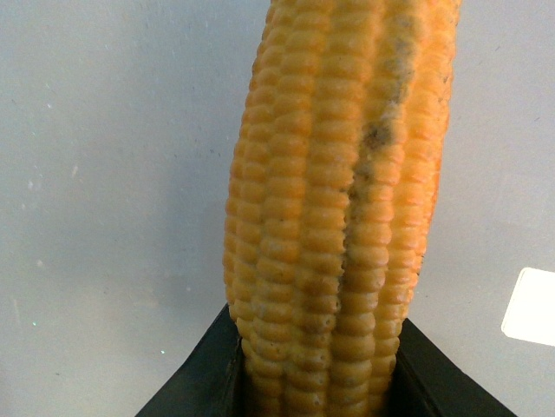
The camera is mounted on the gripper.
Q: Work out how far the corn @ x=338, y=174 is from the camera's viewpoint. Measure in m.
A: approximately 0.060 m
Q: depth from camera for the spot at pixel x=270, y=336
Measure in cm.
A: approximately 6.4 cm
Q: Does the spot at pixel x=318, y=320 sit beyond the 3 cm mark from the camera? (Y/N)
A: Y
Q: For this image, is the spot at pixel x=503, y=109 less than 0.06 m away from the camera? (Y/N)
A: N
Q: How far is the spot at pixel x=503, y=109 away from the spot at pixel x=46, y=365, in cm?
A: approximately 22.8 cm
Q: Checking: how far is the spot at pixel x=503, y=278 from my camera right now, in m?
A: approximately 0.142 m
